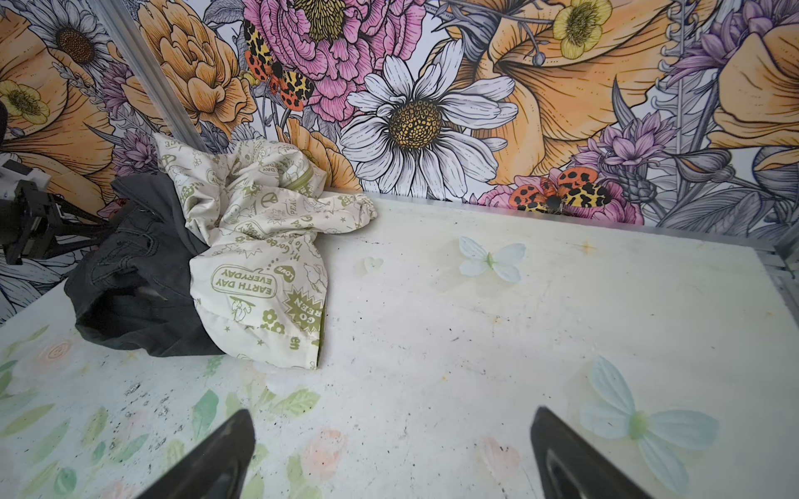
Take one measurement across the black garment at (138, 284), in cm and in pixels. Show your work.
True size ≈ 27.6 cm
Edge pixels: (123, 177), (148, 352)
Size in pixels = √((148 - 123)² + (352 - 177)²) = 177 px
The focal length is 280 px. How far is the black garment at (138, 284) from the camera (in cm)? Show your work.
Depth = focal length · true size / size in pixels = 280 · 27.6 / 177 = 43.7 cm
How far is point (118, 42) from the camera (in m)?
0.599
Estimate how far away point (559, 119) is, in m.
0.415
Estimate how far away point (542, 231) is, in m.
0.462
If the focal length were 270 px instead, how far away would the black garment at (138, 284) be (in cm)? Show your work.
Depth = focal length · true size / size in pixels = 270 · 27.6 / 177 = 42.1 cm
